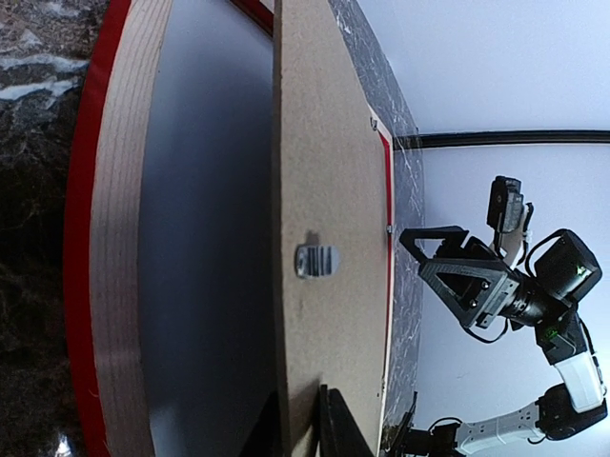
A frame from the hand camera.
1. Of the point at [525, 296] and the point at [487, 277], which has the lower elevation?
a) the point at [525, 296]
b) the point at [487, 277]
b
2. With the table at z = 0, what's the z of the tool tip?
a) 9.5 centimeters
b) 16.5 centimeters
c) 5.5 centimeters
c
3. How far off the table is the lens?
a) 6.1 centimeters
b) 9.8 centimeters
b
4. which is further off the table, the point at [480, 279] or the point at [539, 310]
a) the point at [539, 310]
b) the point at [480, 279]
a
